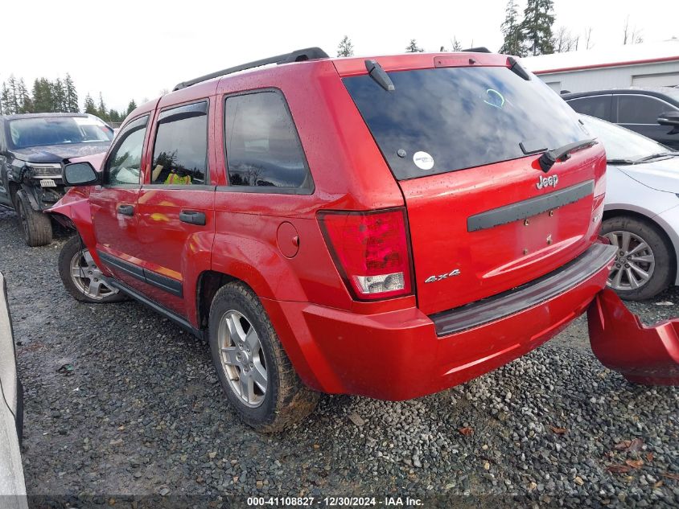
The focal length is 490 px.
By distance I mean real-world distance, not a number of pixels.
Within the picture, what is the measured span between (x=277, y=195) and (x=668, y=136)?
698cm

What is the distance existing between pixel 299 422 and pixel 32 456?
4.61 feet

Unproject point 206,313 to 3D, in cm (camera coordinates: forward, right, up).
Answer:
(298, -81, -36)

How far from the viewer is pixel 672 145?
272 inches

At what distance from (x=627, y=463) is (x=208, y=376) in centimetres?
245

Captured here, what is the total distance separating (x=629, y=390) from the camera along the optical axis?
2.82 meters

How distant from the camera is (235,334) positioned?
8.77ft

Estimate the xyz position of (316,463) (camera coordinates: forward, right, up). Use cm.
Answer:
(242, -11, -103)

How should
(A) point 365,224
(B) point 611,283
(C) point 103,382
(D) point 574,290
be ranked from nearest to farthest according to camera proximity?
(A) point 365,224 → (D) point 574,290 → (C) point 103,382 → (B) point 611,283

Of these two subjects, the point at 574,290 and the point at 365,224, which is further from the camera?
the point at 574,290

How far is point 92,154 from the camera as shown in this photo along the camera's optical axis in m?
7.84

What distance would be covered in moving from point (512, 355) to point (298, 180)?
1262 millimetres

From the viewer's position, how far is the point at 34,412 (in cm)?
302

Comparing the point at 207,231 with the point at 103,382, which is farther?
the point at 103,382

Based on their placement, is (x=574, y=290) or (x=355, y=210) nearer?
(x=355, y=210)

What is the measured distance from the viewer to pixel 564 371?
3.06 m

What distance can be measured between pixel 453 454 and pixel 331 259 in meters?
1.22

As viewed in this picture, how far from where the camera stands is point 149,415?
2.90 m

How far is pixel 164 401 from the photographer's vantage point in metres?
3.05

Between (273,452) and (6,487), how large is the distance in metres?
1.20

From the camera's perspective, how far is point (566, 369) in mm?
3081

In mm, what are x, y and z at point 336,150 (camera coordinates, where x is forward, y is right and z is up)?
(1951, -11, 412)

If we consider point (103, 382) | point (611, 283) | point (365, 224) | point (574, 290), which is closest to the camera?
point (365, 224)
